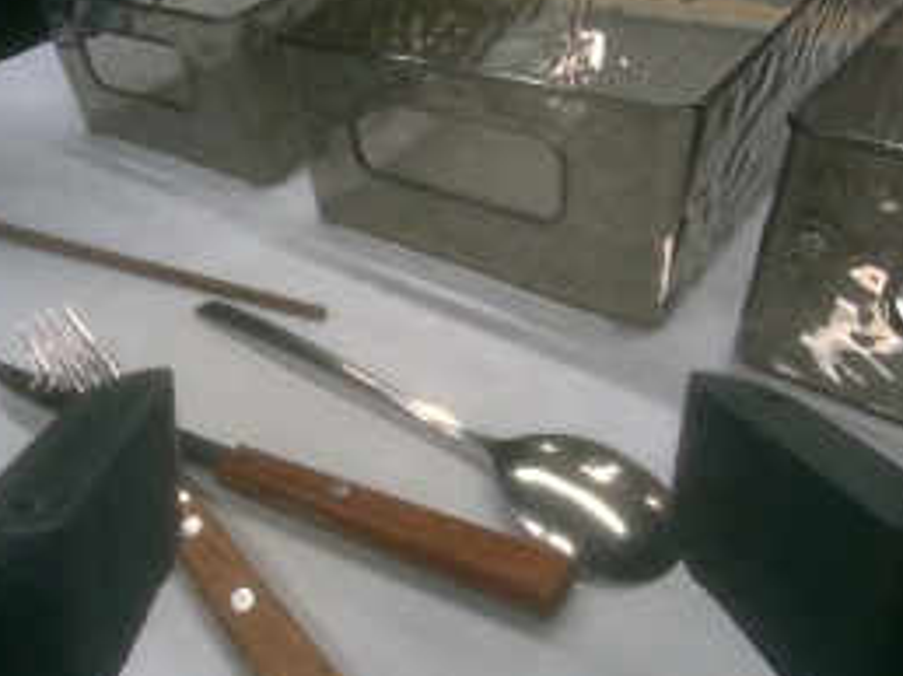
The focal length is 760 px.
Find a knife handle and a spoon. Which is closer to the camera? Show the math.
Knife handle: pixel (498, 565), depth ≈ 17.8 cm
Spoon: pixel (589, 502), depth ≈ 20.1 cm
Depths: 17.8 < 20.1
Answer: knife handle
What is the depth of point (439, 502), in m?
0.21
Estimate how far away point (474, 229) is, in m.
0.27
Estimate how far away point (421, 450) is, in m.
0.22
